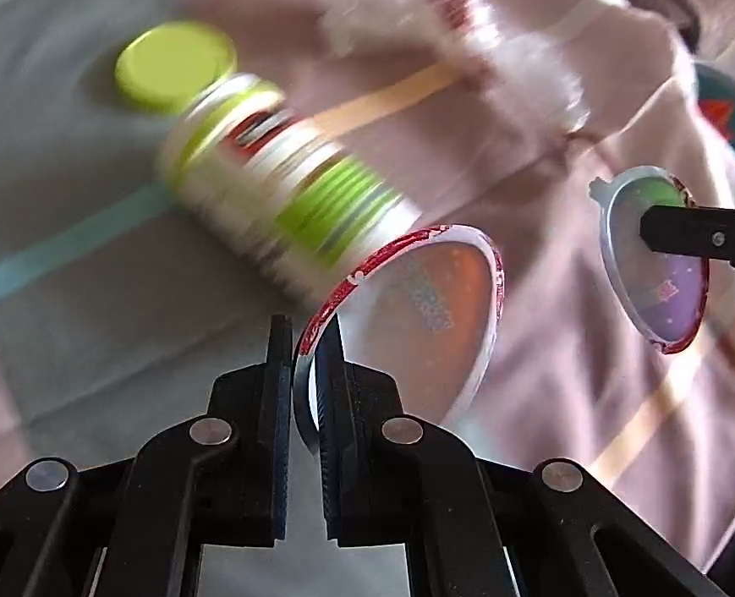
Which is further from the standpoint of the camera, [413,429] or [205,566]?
[205,566]

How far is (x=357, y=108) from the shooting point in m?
0.240

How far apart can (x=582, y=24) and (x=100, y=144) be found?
29.4 centimetres

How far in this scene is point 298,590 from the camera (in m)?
0.166

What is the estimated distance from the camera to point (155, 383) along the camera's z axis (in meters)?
0.179

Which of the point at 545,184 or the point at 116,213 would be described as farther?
the point at 545,184

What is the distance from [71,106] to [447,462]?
233 millimetres

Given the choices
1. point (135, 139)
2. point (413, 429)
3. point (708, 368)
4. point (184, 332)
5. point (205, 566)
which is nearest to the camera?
point (413, 429)

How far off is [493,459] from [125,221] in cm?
17.7

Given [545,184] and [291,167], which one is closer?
[291,167]

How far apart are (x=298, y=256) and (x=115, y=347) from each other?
80 mm

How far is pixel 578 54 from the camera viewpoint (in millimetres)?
281

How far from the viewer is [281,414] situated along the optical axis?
0.087m

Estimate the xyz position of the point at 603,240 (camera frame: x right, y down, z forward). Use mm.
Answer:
(88, -18, 178)

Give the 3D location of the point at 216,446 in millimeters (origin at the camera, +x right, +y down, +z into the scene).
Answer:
(-21, 22, 72)

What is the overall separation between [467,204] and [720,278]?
0.156 meters

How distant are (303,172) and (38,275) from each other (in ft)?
0.385

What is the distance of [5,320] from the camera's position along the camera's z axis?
0.562ft

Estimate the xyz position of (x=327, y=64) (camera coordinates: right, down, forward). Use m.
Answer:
(-0.019, -0.119, 0.246)

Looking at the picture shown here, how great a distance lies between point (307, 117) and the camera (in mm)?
232

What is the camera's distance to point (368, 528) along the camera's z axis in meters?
0.069

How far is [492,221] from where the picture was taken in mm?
228

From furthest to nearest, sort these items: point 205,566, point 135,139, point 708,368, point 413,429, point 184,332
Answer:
point 708,368, point 135,139, point 184,332, point 205,566, point 413,429
